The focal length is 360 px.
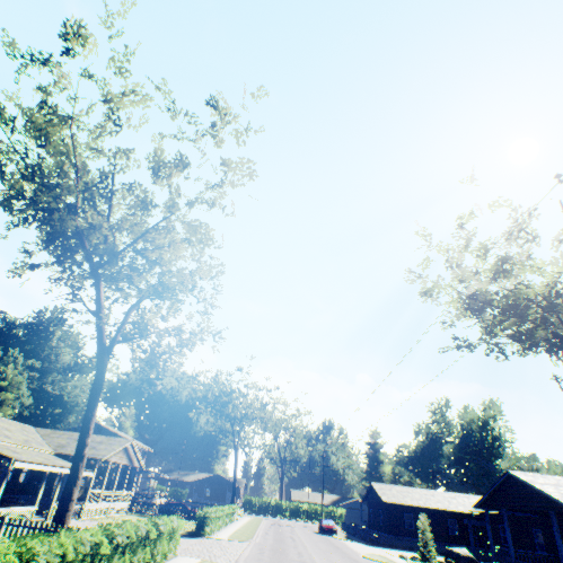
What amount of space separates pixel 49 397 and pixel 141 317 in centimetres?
4861

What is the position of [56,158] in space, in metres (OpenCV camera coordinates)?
(-11.43, -6.16, 17.79)

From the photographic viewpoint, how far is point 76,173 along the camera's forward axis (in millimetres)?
18020

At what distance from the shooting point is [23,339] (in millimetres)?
63148

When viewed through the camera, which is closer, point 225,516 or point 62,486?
point 62,486

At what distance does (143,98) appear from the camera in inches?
657

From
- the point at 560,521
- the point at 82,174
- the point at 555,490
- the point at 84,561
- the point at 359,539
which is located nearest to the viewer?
the point at 84,561

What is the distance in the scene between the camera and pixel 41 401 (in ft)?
212

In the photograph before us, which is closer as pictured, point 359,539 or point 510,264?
point 510,264

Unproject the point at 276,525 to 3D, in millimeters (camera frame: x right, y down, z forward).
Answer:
(-814, 34002, 48288)

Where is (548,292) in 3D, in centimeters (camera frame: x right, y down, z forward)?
(1072, 54, 1556)

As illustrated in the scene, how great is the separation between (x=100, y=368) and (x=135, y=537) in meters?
8.13

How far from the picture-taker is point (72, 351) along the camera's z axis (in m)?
62.4

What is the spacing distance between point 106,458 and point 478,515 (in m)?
37.3

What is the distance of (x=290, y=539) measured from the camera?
32.6 metres

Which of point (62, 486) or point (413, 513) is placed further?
point (413, 513)

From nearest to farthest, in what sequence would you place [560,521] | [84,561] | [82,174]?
[84,561] → [82,174] → [560,521]

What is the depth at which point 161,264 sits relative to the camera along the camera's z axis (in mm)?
19961

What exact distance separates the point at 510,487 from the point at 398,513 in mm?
22713

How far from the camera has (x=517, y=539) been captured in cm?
3135

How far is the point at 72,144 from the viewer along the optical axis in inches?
670

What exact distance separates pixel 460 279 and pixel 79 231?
2230 cm

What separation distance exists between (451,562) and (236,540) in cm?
1879
